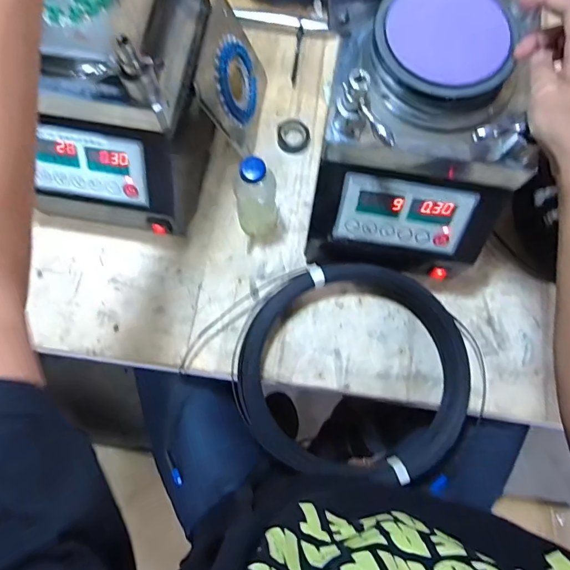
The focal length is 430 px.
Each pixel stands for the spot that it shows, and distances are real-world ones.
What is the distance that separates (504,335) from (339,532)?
0.426 m

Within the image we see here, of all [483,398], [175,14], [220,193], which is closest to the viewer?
[175,14]

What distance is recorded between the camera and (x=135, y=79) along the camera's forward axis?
42.6 centimetres

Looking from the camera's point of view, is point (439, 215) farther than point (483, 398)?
No

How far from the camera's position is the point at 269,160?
70.6cm

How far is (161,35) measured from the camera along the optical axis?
48.2cm

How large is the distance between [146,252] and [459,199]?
444 millimetres

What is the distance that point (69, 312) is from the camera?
631 mm

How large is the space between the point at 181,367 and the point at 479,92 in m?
0.495

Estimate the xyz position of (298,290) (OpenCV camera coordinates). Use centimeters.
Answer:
(1.9, 0.7, 60.0)

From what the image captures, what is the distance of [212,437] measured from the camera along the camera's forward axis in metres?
0.629

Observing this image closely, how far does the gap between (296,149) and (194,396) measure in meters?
0.420

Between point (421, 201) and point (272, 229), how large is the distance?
9.65 inches

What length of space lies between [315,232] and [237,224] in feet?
0.546

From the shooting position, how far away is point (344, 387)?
61.7cm

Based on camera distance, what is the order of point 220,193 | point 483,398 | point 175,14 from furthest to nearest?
point 220,193
point 483,398
point 175,14

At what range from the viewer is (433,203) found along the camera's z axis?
0.512 m

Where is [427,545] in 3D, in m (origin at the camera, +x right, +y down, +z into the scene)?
(0.100, 0.183, 0.301)

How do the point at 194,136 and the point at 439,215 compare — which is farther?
the point at 194,136

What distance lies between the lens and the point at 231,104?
2.009 ft

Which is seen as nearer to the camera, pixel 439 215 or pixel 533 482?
pixel 439 215

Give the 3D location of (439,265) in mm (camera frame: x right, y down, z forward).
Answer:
(212, -26, 589)

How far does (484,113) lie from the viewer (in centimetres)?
44.7
